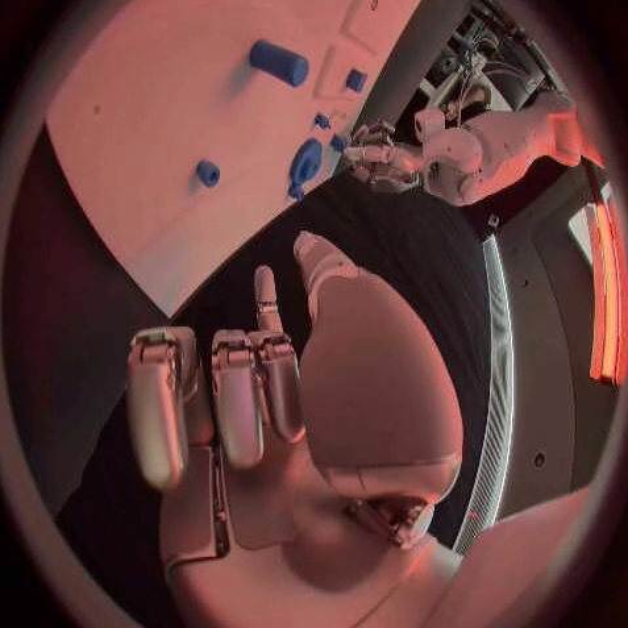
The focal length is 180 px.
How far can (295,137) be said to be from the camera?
0.557 ft

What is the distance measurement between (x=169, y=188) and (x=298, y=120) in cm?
14.8

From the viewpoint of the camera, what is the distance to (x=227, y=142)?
0.322 ft

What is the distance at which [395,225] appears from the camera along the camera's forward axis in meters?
0.987

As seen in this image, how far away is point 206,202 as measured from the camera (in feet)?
0.404

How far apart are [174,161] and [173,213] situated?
3.5 cm

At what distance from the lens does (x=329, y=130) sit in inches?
8.45

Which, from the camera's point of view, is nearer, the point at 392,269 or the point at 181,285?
the point at 181,285

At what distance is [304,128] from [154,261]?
0.199 m

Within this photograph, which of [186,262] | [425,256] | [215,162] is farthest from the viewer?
[425,256]

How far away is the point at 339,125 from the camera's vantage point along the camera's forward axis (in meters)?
0.222

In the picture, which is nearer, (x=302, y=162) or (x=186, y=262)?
(x=186, y=262)

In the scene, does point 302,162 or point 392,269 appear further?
point 392,269

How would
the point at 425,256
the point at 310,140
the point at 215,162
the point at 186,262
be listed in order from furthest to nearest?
the point at 425,256 → the point at 310,140 → the point at 186,262 → the point at 215,162

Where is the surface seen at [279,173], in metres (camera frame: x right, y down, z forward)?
(-0.043, -0.145, 0.198)

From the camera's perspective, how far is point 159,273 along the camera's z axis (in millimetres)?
121

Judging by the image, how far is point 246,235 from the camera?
0.232 m

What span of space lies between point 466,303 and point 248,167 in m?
1.540

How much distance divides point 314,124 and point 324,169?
0.424 feet

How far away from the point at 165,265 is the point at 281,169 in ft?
0.530

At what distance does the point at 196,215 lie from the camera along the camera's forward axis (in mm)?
123

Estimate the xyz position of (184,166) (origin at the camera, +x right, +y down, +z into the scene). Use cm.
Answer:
(-8.3, -7.7, 8.1)

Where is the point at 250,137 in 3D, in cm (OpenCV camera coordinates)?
(-5.2, -11.9, 11.5)
